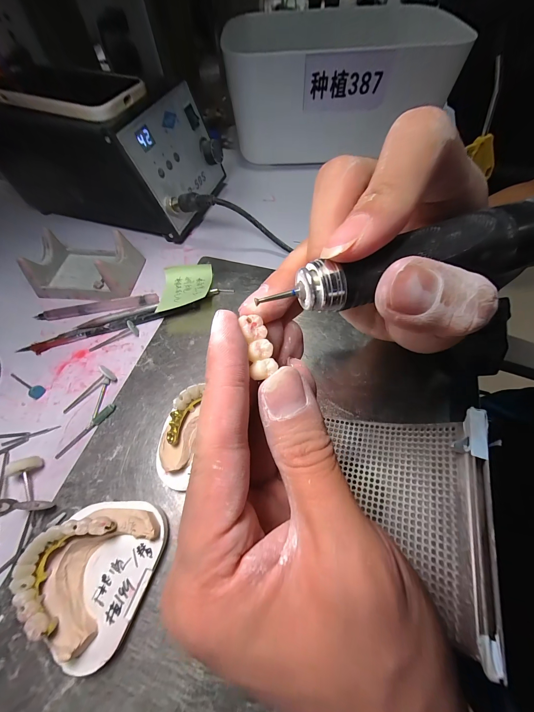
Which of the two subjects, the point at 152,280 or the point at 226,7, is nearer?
the point at 152,280

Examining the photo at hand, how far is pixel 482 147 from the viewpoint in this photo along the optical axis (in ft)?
1.352

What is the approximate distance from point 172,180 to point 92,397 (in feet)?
0.795

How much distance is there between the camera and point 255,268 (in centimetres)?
30.1

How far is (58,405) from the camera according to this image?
227 millimetres

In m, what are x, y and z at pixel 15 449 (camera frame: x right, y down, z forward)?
(-0.198, 0.073, 0.209)

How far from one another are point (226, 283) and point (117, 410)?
0.163 m

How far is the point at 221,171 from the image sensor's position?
0.365m

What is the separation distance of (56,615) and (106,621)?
0.026 metres

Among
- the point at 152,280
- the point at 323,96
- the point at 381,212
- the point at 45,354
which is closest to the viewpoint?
the point at 381,212

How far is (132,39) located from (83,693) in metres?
0.655

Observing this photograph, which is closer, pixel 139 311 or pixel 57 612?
pixel 57 612

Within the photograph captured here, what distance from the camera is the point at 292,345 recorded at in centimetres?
10.6

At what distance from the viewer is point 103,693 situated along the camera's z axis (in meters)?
0.143

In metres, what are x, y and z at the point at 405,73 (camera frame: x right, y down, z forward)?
(0.162, -0.330, 0.311)

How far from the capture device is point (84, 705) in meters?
0.141

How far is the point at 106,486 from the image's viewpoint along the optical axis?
194mm

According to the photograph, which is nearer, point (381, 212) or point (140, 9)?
point (381, 212)

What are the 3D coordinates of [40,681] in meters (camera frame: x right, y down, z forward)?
(-0.125, 0.179, 0.147)

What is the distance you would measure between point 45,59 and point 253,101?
1.210ft

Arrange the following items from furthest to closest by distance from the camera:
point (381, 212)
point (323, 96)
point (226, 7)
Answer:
point (226, 7), point (323, 96), point (381, 212)

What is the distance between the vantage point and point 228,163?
0.408 meters

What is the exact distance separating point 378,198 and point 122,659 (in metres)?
0.255
